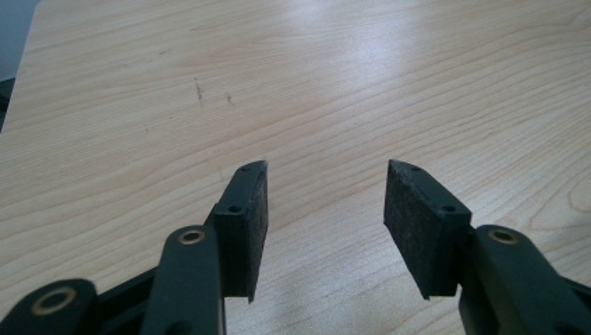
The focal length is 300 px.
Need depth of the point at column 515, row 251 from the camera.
Close to 0.063 m.
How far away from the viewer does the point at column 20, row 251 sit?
Looks like 0.166 m.
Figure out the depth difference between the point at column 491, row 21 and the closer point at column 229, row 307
Just about 0.122 m.
